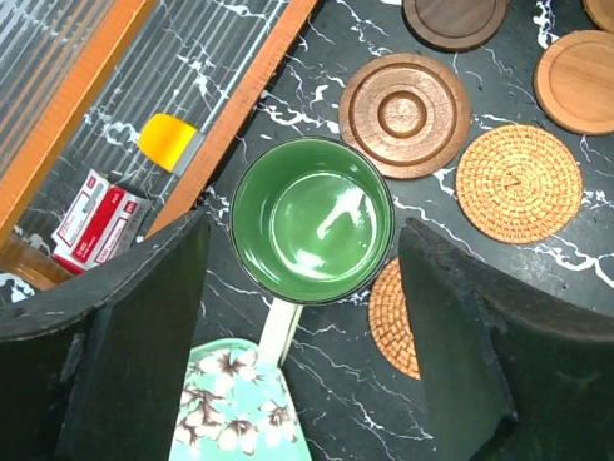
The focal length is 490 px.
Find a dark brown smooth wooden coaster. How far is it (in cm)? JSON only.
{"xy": [404, 110], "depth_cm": 41.6}
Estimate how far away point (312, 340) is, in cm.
40.1
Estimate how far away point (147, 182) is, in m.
0.44
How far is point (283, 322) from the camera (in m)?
0.30
